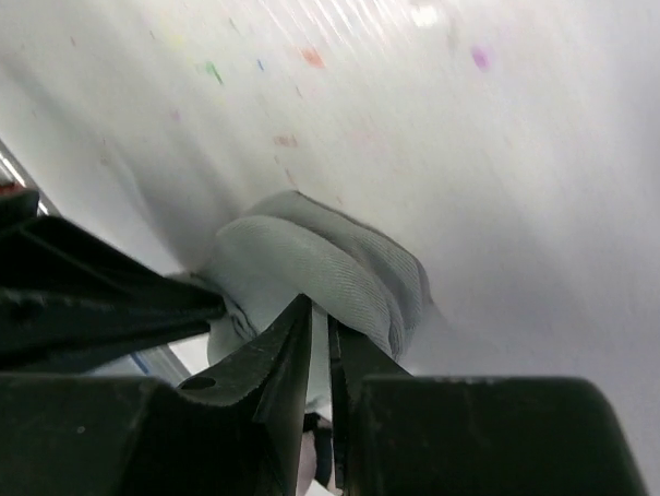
Input: I'd like to know the distance between the surface at <251, 433> and the surface at <316, 237>.
Output: My estimate is 7.0 centimetres.
Input: which one closer to camera, the surface at <364, 66> or the surface at <316, 237>?
Output: That's the surface at <364, 66>.
Input: How far back from the surface at <251, 433> is the surface at <37, 309> along the optical axis?
Output: Something like 5.4 centimetres.
Input: Does the surface at <406, 73> fall at a range of less than 18 centimetres from the camera? Reply YES or NO.
Output: YES
Input: Straight-line distance, the surface at <37, 309> to the surface at <364, 66>?
Output: Estimated: 11.6 centimetres.
